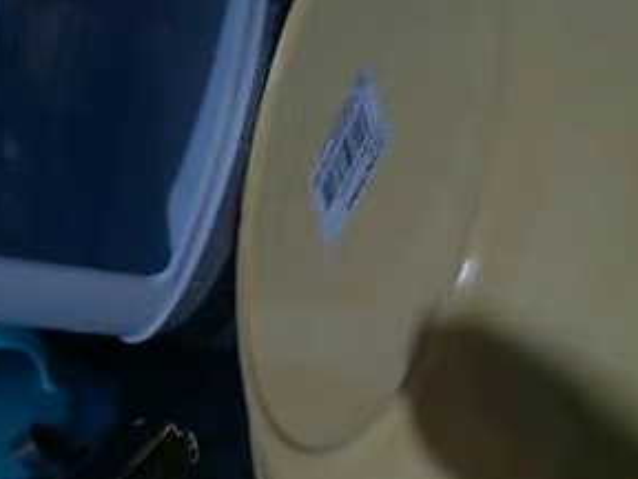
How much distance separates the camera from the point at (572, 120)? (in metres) 0.130 metres
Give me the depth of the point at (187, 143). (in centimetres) 34.5 centimetres
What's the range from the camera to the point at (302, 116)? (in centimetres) 24.4 centimetres
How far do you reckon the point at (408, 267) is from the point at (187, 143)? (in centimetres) 19.1 centimetres
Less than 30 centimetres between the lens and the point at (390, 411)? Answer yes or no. yes
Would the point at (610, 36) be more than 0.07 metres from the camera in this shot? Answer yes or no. yes
